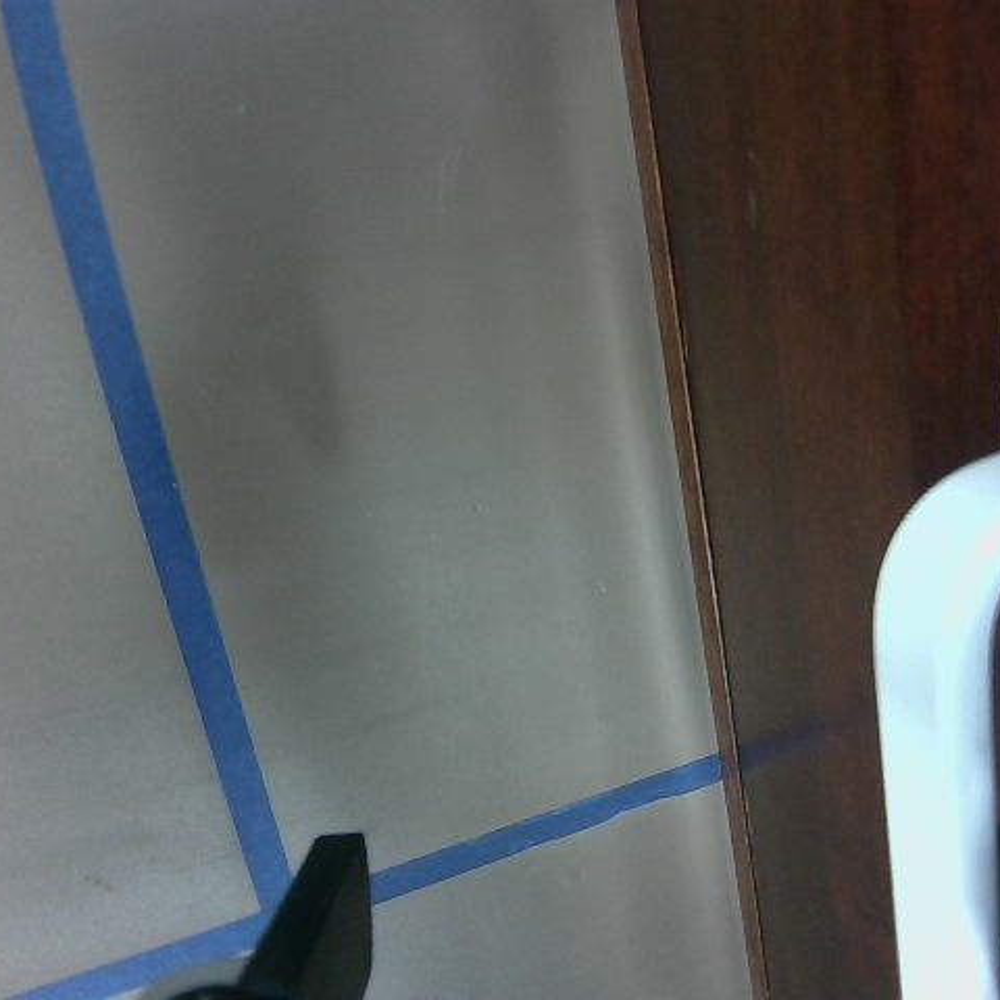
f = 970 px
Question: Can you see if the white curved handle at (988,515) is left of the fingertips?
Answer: no

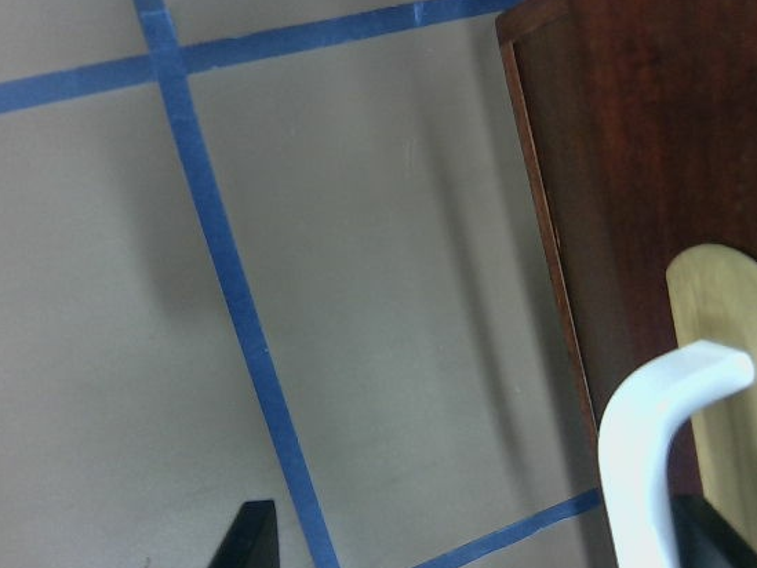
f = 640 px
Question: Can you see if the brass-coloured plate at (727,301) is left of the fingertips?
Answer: no

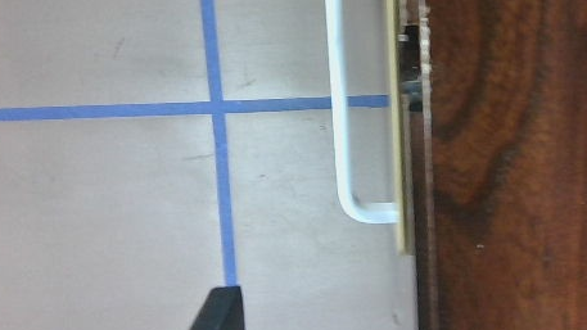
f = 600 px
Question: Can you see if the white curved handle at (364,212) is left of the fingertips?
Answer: yes

